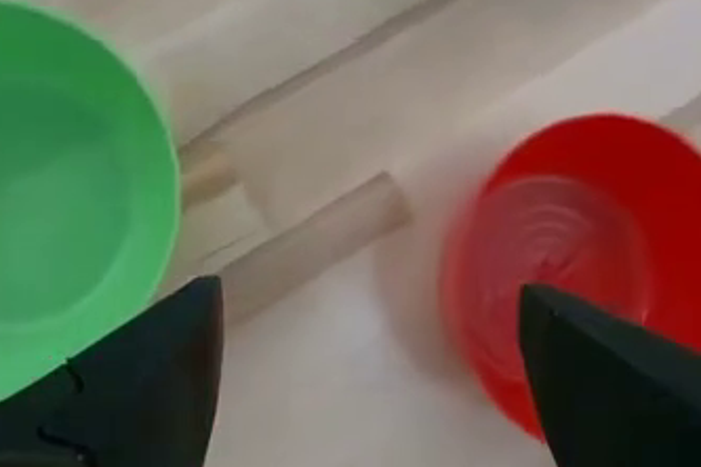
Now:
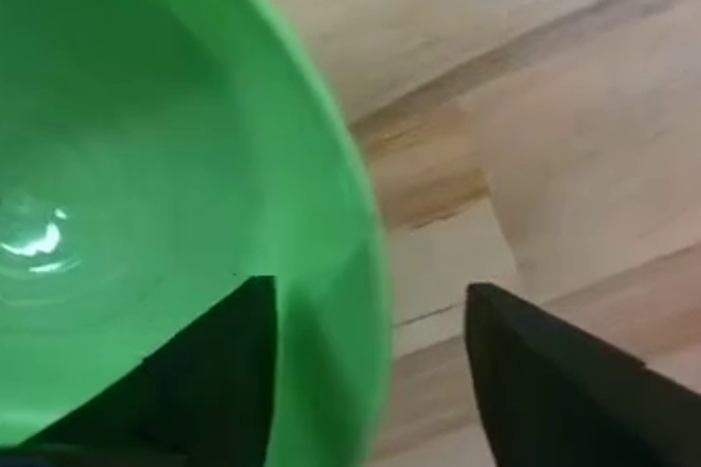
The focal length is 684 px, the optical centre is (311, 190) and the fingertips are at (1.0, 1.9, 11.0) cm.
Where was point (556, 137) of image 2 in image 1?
[266, 150]
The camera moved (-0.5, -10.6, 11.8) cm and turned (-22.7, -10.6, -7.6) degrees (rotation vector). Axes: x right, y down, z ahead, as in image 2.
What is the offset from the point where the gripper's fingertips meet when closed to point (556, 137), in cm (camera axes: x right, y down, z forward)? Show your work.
Same point in image 1: (266, 150)
Lens distortion: small
Corrected for the turn = (266, 150) rotated by (22.7, 10.6, 7.6) degrees = (423, -143)
Parallax in y = -143 - 137 = -280 px
Pixels from centre = -143 - 190 = -333 px
Depth = (focal length * move down - pixels from centre * move ahead) / parallax = (684 * (-10.6) - (-333) * 11.8) / (-280) = (-7250.4 - (-3929.4)) / (-280) = -3321 / (-280) = 11.9 cm
Right of the camera = (x - centre x) * depth / focal length = (556 - 311) * 11.9 / 684 = 4.3 cm
Down from the camera = (y - centre y) * depth / focal length = (137 - 190) * 11.9 / 684 = -0.9 cm
From the fingertips = (right, down, depth) - fingertips = (4.3, -0.9, 11.9) - (1.0, 1.9, 11.0) = (3.3, -2.8, 0.9) cm
Between the fingers? no
